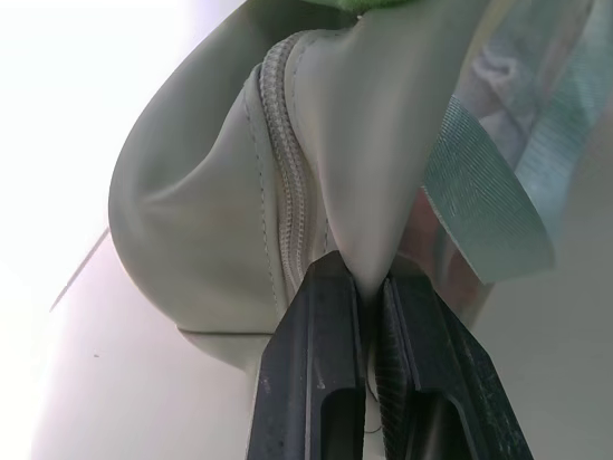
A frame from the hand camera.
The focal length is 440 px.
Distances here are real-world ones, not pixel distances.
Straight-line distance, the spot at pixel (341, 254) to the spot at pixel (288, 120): 3.1 centimeters.
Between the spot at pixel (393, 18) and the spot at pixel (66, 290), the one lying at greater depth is the spot at pixel (66, 290).
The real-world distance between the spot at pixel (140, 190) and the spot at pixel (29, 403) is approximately 19.2 centimeters.
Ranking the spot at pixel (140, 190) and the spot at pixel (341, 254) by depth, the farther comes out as the spot at pixel (140, 190).
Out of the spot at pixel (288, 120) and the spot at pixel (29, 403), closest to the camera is the spot at pixel (288, 120).
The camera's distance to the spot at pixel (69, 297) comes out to 26.7 centimeters.
